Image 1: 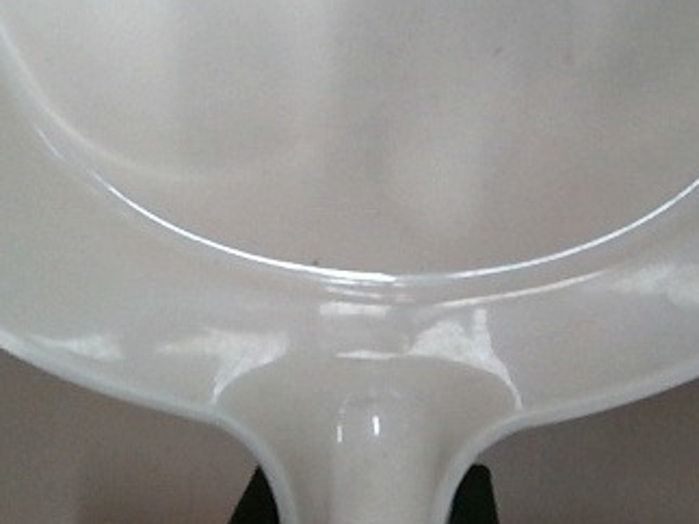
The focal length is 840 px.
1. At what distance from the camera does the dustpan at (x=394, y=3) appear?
The z-distance from the camera to the dustpan at (x=394, y=3) is 203mm.
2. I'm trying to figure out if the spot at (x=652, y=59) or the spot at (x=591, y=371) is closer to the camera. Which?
Of the spot at (x=591, y=371) and the spot at (x=652, y=59), the one nearer the lens is the spot at (x=591, y=371).
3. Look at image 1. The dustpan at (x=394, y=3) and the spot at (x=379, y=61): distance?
The 3D distance between the dustpan at (x=394, y=3) and the spot at (x=379, y=61) comes to 15mm.
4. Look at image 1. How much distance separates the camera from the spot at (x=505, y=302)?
The distance between the camera and the spot at (x=505, y=302) comes out to 190mm.
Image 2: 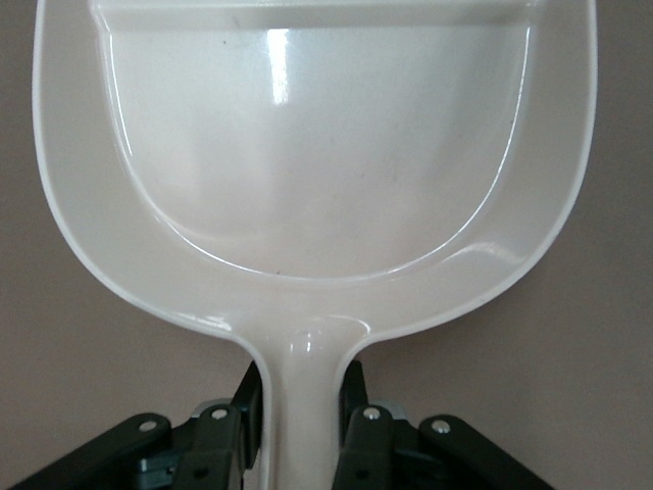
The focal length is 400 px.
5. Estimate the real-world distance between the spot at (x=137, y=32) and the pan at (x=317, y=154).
Measured in 3D, the distance from the spot at (x=137, y=32) to the pan at (x=317, y=154) is 111mm.
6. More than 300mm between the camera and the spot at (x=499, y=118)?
Nope
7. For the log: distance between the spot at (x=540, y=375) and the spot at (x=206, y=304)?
The spot at (x=540, y=375) and the spot at (x=206, y=304) sit about 169mm from each other.
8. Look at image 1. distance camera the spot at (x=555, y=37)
The camera is separated from the spot at (x=555, y=37) by 199mm.
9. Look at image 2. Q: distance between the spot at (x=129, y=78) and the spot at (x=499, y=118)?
The distance separating the spot at (x=129, y=78) and the spot at (x=499, y=118) is roughly 188mm.
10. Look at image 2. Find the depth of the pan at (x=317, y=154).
Along the camera's viewing axis, the pan at (x=317, y=154) is 198mm out.
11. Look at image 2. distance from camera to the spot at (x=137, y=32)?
Along the camera's viewing axis, the spot at (x=137, y=32) is 199mm out.
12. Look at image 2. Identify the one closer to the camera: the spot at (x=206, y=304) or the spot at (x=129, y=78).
Weighing the spot at (x=206, y=304) against the spot at (x=129, y=78) for camera distance, the nearer is the spot at (x=206, y=304).
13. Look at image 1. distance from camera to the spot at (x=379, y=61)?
Seen from the camera, the spot at (x=379, y=61) lies at a depth of 205mm.
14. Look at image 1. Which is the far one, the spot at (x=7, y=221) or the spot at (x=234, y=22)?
Of the spot at (x=7, y=221) and the spot at (x=234, y=22), the more distant from the viewpoint is the spot at (x=234, y=22).
